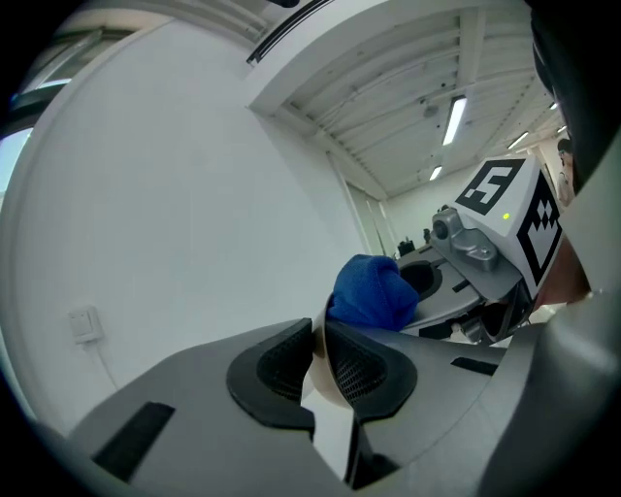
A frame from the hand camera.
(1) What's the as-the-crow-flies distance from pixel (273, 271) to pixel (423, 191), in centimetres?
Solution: 542.0 cm
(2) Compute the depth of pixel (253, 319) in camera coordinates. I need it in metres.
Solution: 0.481 m
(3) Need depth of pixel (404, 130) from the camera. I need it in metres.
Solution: 1.683 m
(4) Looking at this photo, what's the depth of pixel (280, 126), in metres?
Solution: 1.005 m
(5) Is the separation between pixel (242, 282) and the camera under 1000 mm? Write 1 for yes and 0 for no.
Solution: 1
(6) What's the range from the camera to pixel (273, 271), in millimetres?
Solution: 615 mm
